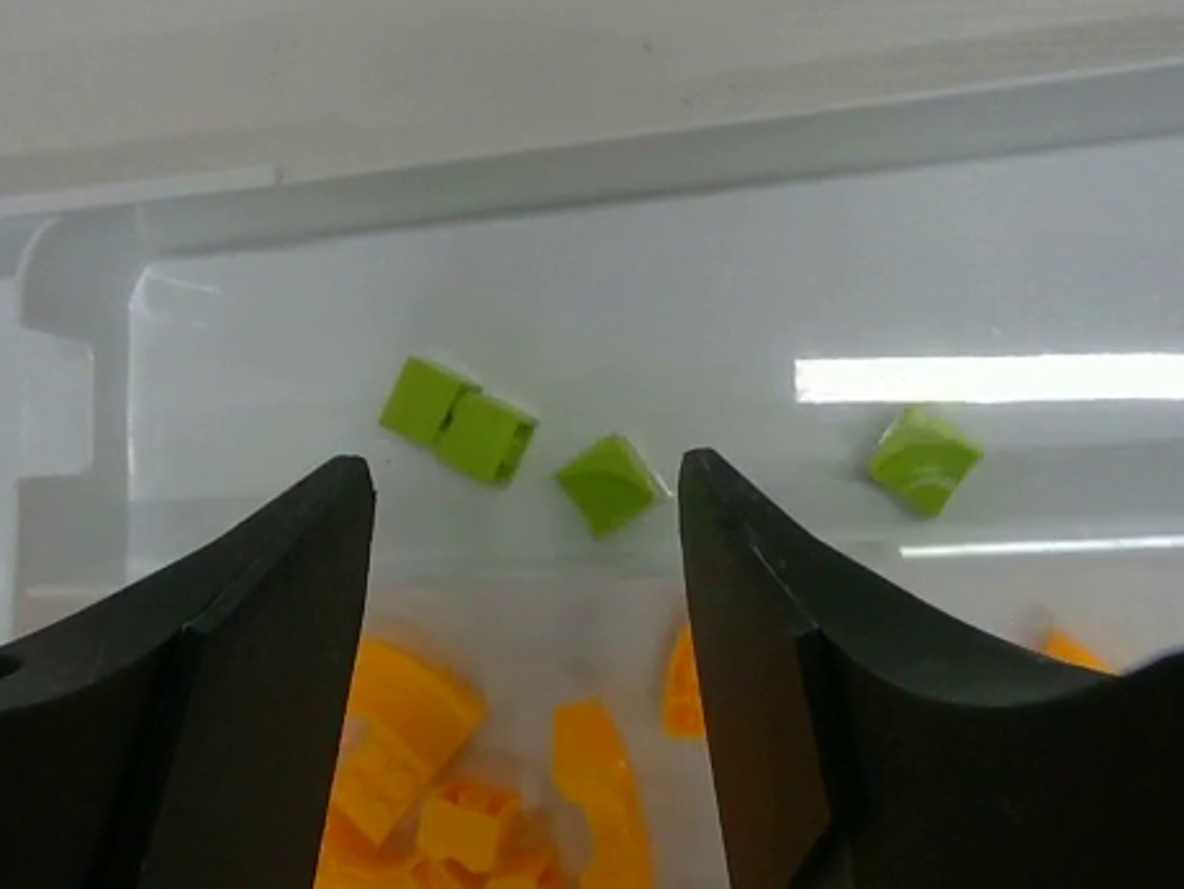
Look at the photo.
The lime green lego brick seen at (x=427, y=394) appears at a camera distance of 21.0 cm.
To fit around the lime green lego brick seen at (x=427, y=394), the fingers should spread 1.4 cm.
